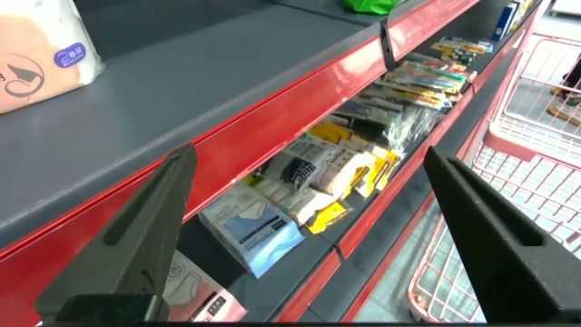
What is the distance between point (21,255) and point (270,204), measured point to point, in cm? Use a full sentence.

distance from point (21,255) to point (270,204) is roughly 47.1 centimeters

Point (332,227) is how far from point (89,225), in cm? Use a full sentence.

The estimated distance from point (332,227) to point (89,225) is 50.0 centimeters.

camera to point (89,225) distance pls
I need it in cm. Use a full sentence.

Looking through the camera, point (89,225) is about 14.8 centimeters away.

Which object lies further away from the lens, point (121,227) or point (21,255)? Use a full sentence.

Of point (121,227) and point (21,255), the camera is farther from point (21,255).

